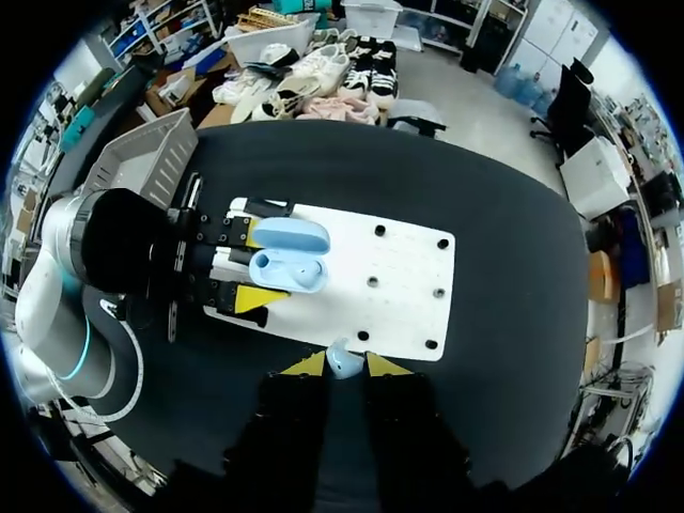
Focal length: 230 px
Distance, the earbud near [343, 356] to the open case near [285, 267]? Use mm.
65 mm.
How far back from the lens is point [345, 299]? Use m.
0.248 m.
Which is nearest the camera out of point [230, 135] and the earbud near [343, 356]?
The earbud near [343, 356].
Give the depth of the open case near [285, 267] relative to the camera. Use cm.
13.2 cm.
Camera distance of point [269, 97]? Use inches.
20.7 in.
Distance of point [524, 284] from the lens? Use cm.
26.4 cm.
